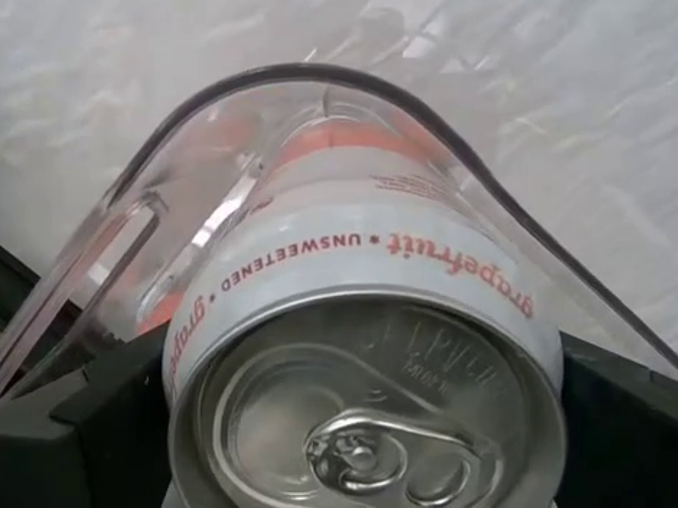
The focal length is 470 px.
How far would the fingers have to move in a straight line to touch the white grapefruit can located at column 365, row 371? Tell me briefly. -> The white grapefruit can located at column 365, row 371 sits 1.6 inches from the gripper's fingertips.
